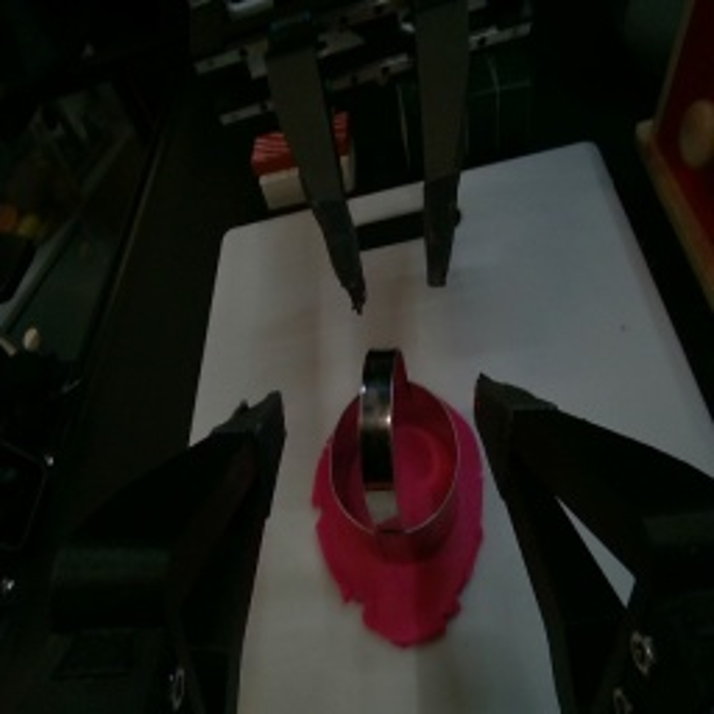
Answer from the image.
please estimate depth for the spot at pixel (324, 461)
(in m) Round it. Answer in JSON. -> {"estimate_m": 0.23}
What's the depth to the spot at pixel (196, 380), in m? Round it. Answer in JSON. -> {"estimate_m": 0.28}
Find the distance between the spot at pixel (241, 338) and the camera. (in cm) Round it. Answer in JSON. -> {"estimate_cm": 29}
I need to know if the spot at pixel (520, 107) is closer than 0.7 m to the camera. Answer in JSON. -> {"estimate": true}
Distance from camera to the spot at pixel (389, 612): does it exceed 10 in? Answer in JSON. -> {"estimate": false}
